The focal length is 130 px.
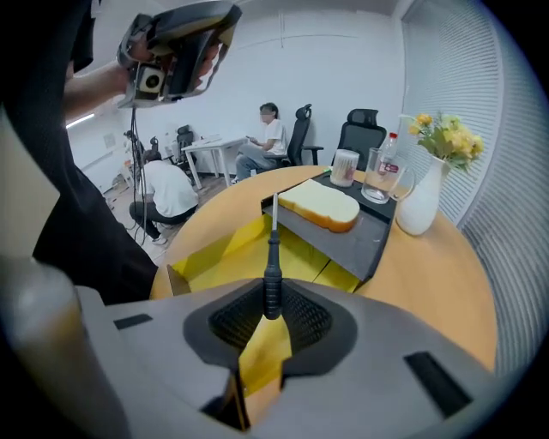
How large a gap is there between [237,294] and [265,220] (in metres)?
0.19

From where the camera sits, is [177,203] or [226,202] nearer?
[226,202]

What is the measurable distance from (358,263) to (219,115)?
246.3 cm

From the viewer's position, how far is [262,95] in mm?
1340

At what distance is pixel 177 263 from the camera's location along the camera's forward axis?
0.555 ft

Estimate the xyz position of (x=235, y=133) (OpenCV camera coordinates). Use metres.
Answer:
(-0.631, -1.289, 1.773)

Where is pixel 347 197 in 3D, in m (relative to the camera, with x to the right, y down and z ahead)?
(0.141, -0.036, 0.234)

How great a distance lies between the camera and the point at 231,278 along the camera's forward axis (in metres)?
0.20

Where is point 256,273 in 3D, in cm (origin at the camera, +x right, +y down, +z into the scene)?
(-3.2, 9.8, 20.4)

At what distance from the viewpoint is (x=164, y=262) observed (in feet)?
0.70

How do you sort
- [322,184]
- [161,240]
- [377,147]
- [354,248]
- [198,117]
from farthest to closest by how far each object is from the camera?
1. [198,117]
2. [161,240]
3. [377,147]
4. [322,184]
5. [354,248]

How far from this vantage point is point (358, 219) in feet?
0.70

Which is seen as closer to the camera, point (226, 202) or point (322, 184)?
point (322, 184)

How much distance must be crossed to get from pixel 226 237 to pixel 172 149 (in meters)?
2.70

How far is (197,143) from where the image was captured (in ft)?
4.98

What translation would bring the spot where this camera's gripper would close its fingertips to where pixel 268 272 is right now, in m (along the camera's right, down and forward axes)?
(0.000, -0.005, -0.002)

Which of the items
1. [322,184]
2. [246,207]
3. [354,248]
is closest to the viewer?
[354,248]

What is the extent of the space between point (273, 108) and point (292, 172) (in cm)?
131.9

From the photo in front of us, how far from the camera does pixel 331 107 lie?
3.797 ft

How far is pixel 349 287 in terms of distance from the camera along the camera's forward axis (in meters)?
0.17

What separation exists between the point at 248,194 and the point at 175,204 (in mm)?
878

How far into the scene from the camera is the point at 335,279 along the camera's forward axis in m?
0.19

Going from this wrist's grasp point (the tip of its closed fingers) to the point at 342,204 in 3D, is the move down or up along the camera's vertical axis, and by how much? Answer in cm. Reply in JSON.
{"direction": "up", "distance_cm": 7.3}

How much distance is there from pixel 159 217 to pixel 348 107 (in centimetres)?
217.2

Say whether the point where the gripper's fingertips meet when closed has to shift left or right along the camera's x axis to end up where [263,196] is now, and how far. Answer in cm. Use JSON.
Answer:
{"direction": "left", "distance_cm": 3.1}

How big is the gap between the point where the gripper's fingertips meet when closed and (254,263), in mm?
121

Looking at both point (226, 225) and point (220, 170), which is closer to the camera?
point (226, 225)
